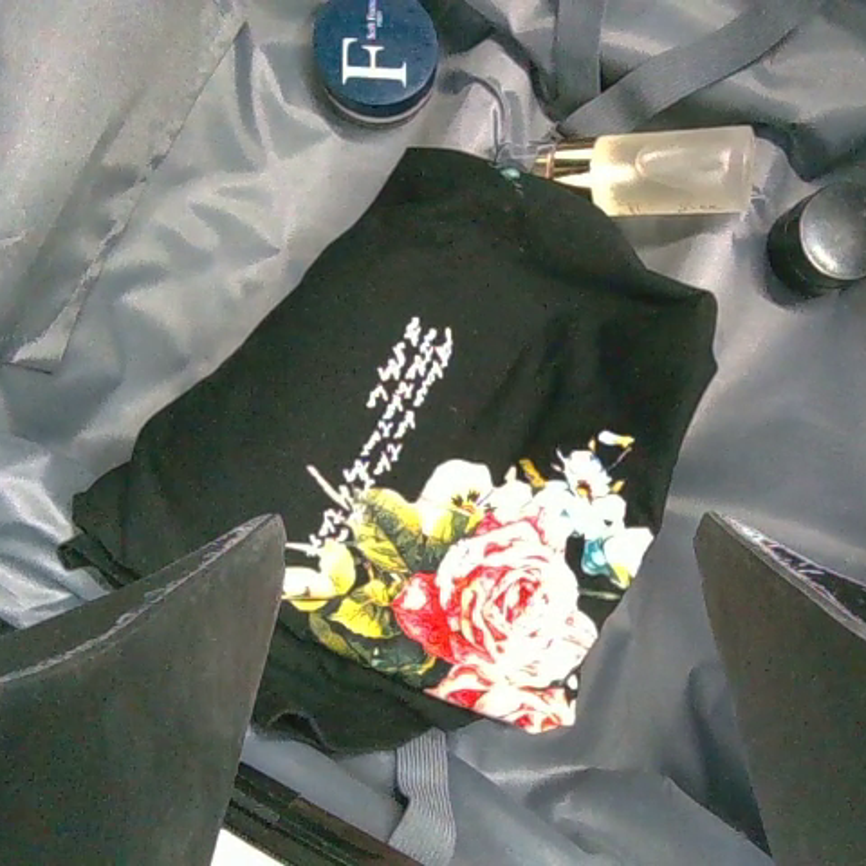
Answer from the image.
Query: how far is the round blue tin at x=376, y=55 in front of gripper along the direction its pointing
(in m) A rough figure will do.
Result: Approximately 0.30 metres
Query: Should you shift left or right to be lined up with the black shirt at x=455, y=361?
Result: Left
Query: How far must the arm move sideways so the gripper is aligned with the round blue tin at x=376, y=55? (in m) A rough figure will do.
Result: Left by 0.06 metres
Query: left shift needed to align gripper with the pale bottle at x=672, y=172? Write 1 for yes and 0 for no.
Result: 0
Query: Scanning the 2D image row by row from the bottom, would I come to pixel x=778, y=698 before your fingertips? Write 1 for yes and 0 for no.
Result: 1
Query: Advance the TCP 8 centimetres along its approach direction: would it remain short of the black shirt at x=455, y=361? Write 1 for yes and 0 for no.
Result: 1
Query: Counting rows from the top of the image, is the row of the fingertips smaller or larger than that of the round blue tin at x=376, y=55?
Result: Larger
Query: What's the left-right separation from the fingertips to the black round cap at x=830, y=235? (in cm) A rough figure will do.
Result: Right by 15 centimetres
